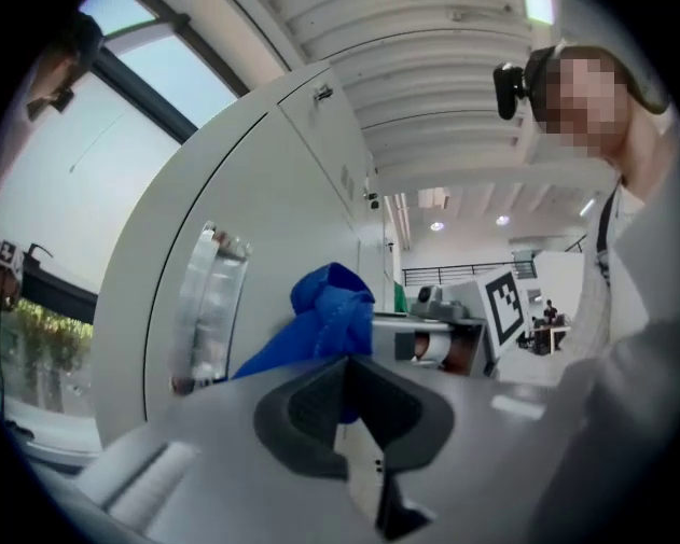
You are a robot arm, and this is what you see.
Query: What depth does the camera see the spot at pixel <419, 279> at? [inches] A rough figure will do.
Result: Roughly 237 in from the viewpoint.
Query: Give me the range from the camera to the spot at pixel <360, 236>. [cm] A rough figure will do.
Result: About 40 cm from the camera.
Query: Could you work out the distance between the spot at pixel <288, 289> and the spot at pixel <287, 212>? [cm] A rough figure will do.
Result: It's about 8 cm.
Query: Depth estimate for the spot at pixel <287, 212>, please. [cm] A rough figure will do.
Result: That's 17 cm.
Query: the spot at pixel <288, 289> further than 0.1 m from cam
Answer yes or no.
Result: Yes.
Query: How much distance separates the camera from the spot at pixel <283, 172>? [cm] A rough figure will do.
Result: I'd say 17 cm.
